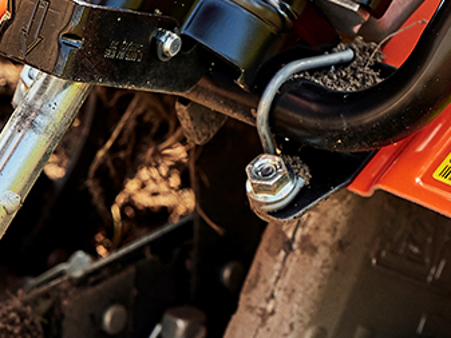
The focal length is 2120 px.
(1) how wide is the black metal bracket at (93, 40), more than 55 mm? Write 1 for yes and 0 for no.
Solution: 0
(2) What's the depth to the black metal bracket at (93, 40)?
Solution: 821 mm
